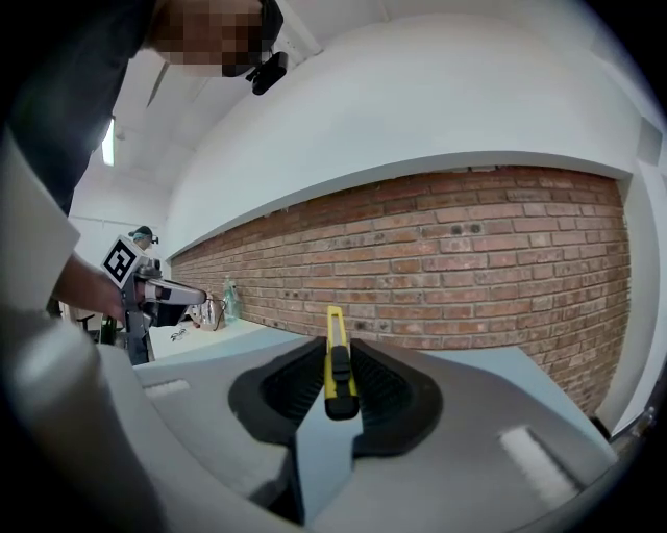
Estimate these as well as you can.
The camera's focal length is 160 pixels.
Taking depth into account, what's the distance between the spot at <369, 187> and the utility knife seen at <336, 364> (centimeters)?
Measured point to point, the spot at <369, 187> and the utility knife seen at <336, 364> are 65.6 centimeters apart.
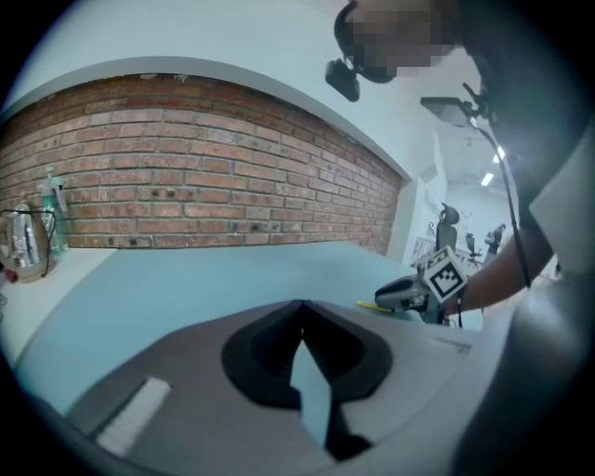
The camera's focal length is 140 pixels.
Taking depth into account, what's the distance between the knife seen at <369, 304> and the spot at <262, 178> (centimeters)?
Measured point to point, the knife seen at <369, 304> and the spot at <262, 178> are 58.2 centimeters apart.
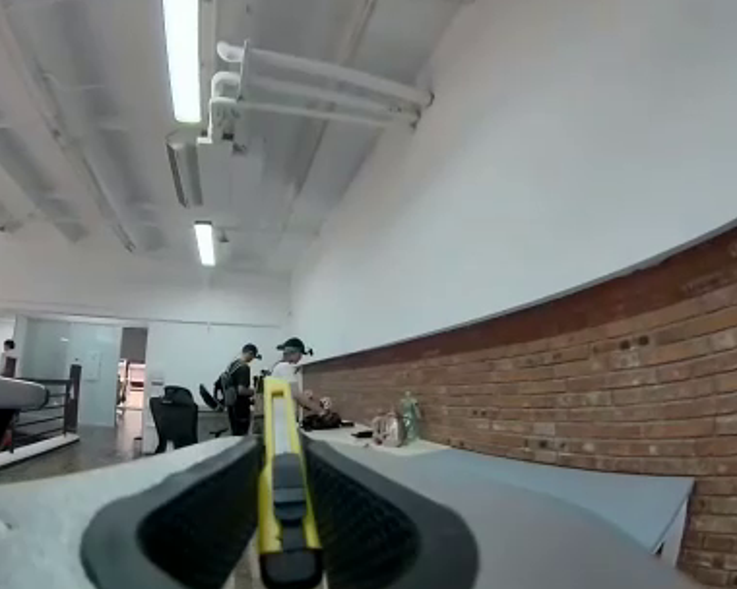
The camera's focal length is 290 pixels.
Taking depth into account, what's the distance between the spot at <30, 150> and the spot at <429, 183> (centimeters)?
Measured point to point, the spot at <30, 150> and the spot at <429, 183> are 366.9 centimeters apart.
